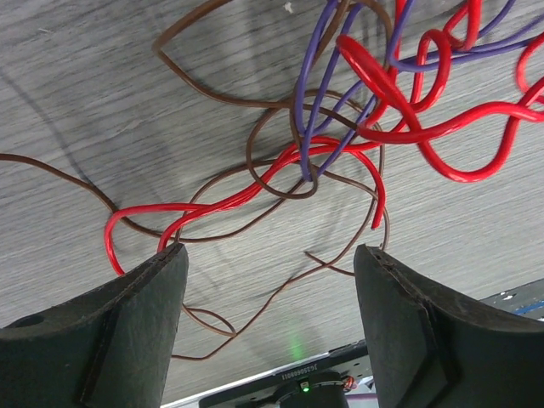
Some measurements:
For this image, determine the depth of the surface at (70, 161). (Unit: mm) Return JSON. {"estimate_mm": 125}
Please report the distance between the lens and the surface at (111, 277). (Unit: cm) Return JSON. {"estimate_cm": 17.7}
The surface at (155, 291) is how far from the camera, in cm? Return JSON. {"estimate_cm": 10.9}
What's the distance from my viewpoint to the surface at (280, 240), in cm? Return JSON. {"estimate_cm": 18.4}
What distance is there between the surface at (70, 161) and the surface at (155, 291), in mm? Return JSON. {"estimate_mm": 55}
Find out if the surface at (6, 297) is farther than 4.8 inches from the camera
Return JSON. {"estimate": true}
